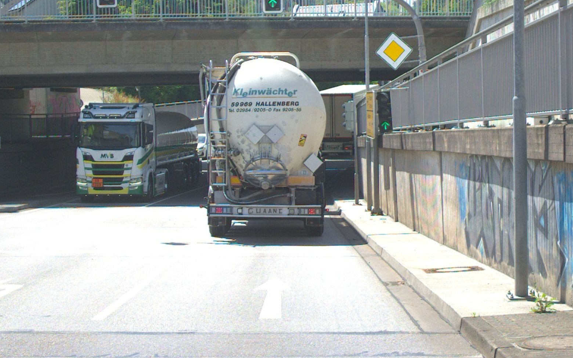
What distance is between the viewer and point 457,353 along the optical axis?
34.3 ft

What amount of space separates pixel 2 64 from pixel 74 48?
2713 millimetres

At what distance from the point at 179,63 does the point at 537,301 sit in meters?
36.9

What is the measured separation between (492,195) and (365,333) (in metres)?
5.77

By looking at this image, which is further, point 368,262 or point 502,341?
point 368,262

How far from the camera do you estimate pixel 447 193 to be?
22079 mm

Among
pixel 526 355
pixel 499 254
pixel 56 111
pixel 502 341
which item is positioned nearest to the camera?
pixel 526 355

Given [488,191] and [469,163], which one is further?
[469,163]

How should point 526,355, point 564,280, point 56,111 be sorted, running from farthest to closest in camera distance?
point 56,111 > point 564,280 > point 526,355

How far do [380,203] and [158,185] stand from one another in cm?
1183

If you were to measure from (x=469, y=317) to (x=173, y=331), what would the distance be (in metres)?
2.79

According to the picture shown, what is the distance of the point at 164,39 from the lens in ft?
157

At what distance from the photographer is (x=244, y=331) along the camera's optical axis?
11884 mm

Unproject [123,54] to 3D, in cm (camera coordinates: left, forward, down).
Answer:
(617, 4776, -471)

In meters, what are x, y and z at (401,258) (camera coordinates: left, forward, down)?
(-1.81, 19.70, 1.24)

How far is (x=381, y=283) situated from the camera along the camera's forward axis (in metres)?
16.6

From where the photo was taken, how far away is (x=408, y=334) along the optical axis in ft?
38.2

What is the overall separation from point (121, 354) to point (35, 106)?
189 feet

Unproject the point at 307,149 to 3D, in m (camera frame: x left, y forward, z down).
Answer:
(-0.43, 25.11, -0.59)

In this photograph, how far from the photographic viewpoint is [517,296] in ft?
42.4

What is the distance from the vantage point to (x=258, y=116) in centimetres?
2486

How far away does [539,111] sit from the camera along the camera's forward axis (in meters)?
13.8

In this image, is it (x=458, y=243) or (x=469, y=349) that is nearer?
(x=469, y=349)
